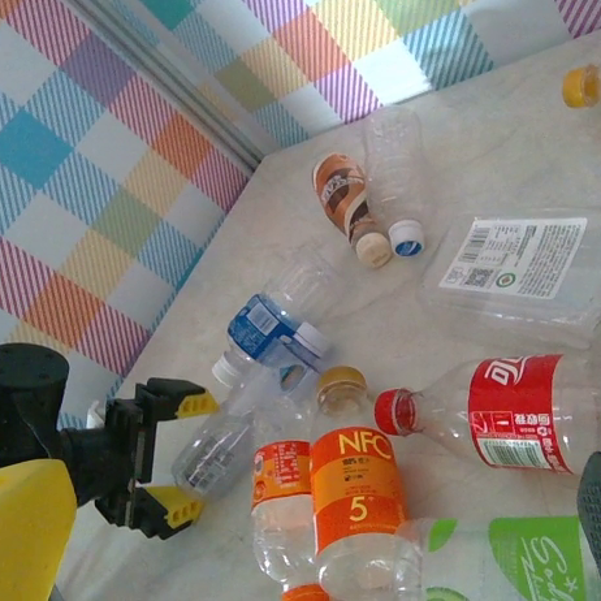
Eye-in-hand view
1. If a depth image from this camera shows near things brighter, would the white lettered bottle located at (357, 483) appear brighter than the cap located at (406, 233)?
Yes.
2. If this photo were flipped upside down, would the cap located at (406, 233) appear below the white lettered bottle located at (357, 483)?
Yes.
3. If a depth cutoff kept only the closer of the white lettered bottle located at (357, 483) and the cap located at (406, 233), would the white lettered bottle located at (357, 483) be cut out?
No.
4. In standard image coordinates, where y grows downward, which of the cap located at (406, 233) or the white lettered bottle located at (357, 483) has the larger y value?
The white lettered bottle.
